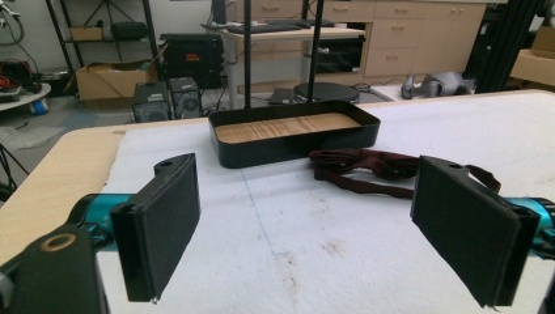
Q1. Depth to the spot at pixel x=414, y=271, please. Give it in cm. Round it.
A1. 19 cm

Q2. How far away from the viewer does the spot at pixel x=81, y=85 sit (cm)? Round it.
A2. 213 cm

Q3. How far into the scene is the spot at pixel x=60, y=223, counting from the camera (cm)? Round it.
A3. 25 cm

